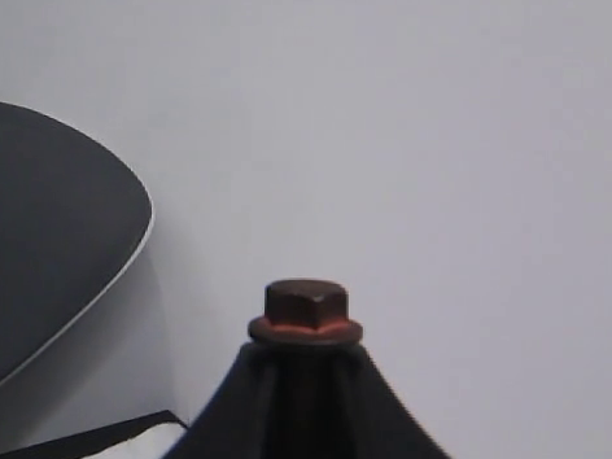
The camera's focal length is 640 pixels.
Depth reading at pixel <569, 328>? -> Approximately 0.670 metres.
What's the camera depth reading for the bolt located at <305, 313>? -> Approximately 0.109 metres.
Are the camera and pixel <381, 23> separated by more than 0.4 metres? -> Yes.
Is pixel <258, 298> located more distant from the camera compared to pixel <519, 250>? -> Yes.
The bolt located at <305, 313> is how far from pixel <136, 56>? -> Approximately 0.839 metres.
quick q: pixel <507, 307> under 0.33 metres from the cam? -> No.
